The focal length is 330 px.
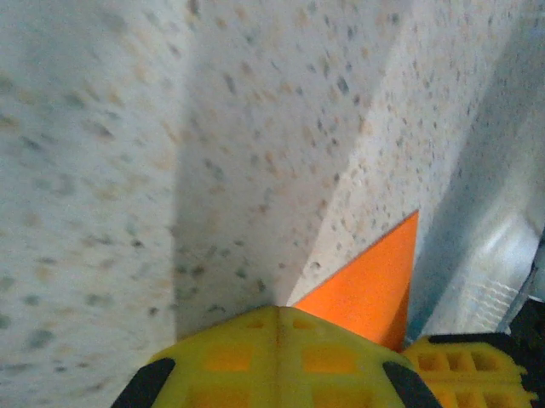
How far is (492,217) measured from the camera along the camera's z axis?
0.802 feet

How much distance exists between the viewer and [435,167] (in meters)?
0.143

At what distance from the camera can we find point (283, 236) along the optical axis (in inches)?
3.43

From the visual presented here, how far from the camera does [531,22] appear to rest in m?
0.178

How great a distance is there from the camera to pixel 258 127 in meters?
0.071

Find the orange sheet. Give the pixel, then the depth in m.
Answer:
(375,285), 0.134 m

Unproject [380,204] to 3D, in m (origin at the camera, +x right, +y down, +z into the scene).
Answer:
(0.038, 0.000, 0.118)

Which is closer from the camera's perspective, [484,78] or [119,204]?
[119,204]

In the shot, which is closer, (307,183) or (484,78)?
(307,183)

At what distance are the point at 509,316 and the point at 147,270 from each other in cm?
60.4

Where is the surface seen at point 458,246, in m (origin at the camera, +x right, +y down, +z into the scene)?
(0.115, 0.027, 0.203)

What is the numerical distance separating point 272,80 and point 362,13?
0.113 feet

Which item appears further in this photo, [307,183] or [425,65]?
[425,65]

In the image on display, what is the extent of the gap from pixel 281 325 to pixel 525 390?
0.436 feet

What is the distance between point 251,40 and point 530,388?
176 millimetres

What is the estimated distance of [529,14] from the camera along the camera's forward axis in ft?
0.564

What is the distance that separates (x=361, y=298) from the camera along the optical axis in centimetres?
12.9

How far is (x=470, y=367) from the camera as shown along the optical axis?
0.154m
